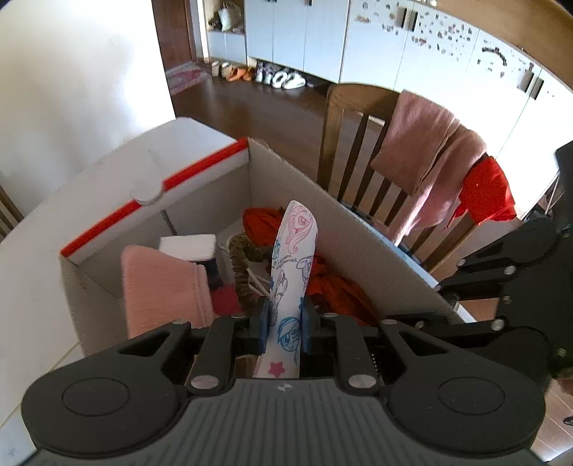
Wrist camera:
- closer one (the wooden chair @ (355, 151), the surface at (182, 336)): surface at (182, 336)
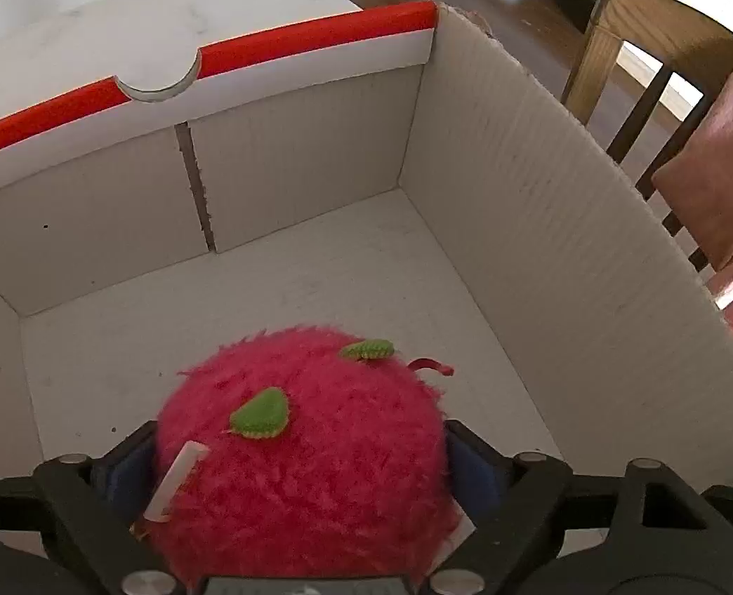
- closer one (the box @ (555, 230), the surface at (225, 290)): box @ (555, 230)
